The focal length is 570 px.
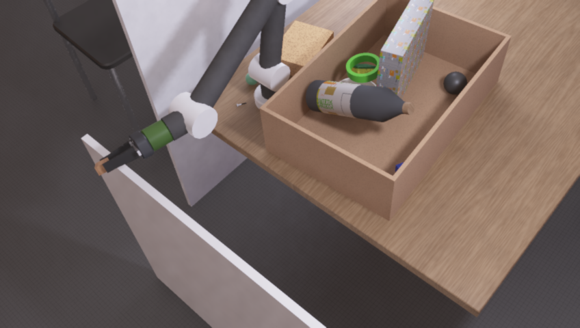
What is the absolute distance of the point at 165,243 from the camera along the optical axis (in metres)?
1.626

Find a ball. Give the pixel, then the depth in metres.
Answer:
(455, 83), 1.629 metres

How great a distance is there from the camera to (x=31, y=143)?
2592 millimetres

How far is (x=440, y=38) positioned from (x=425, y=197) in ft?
1.760

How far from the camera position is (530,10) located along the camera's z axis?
1.889 meters

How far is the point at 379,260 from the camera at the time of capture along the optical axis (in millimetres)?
2116

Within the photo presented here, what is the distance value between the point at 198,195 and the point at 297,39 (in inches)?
32.85

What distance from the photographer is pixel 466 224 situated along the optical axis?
4.640 ft

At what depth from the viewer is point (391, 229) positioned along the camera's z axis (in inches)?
55.87

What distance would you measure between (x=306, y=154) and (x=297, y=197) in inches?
33.66

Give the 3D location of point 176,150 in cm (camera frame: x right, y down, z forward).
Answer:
(-40.8, -4.8, 205.8)

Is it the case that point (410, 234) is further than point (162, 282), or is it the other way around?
point (162, 282)

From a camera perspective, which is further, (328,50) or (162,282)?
(162,282)

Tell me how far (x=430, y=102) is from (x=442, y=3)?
1.542 ft

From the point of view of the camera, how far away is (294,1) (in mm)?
2139

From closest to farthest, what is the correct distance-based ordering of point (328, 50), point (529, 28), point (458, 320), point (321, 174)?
point (321, 174), point (328, 50), point (529, 28), point (458, 320)

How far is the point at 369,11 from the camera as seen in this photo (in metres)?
1.697

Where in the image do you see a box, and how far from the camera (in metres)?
(303, 44), 1.777 metres

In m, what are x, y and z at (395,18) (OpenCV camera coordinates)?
(0.327, -0.452, 1.779)
